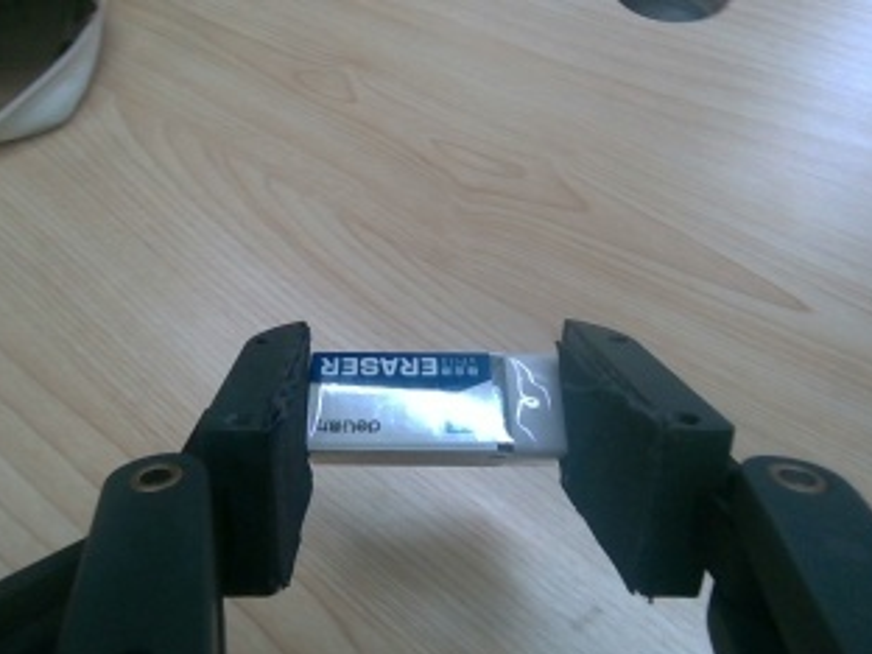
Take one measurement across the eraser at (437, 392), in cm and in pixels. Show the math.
Physical size ~ 1.6 cm
Opposite edges: (437, 353), (437, 465)
Size in pixels = 465 - 353 = 112 px
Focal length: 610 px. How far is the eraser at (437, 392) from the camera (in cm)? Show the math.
Depth = focal length * physical size / size in pixels = 610 * 1.6 / 112 = 8.7 cm
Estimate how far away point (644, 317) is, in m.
0.183
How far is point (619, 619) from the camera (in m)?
0.143
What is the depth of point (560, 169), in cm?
21.3
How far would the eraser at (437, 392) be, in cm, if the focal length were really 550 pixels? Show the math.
Depth = focal length * physical size / size in pixels = 550 * 1.6 / 112 = 7.9 cm
